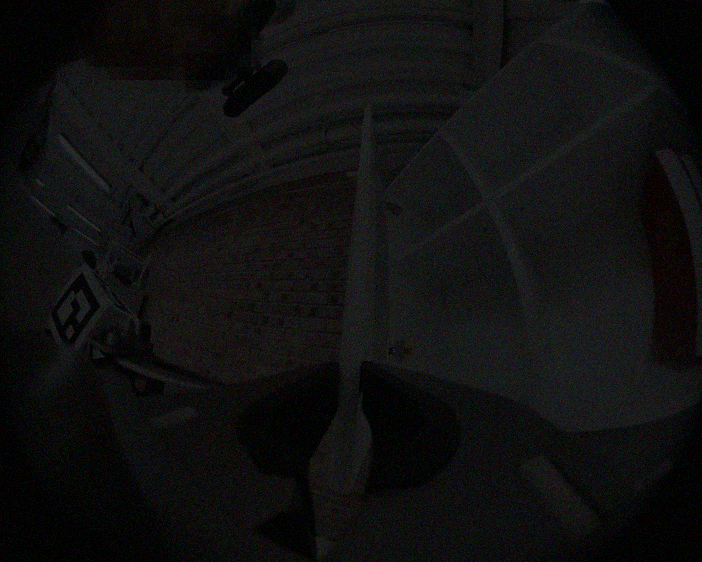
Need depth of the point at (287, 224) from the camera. about 99.1 centimeters
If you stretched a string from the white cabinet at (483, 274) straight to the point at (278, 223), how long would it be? about 112.0 centimeters
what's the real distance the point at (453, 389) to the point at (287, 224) about 110.4 centimeters
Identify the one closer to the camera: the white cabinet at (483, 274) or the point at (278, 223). the white cabinet at (483, 274)
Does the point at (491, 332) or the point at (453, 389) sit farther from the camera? the point at (491, 332)
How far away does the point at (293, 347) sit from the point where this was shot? about 65.9 centimeters
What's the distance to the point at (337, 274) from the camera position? about 76.0 centimeters
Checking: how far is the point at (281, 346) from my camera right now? about 67.2 centimeters
